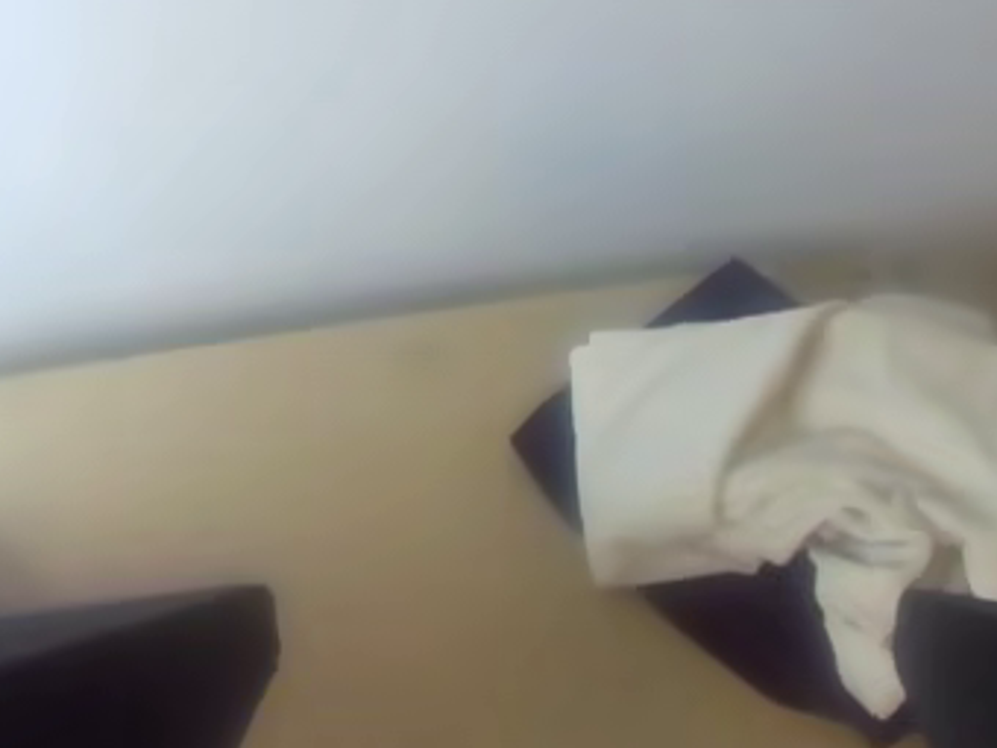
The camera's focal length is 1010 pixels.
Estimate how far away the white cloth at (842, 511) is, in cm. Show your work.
Physical span ~ 18.6 cm
Endpoints: (822, 305), (862, 705)
Span in the image = sqrt((862 - 822)**2 + (705 - 305)**2) = 402 px
Depth = focal length * physical span / span in the image = 1010 * 18.6 / 402 = 46.7 cm
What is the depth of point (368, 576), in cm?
51.5
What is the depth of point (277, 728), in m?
0.453
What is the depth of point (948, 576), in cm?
39.8
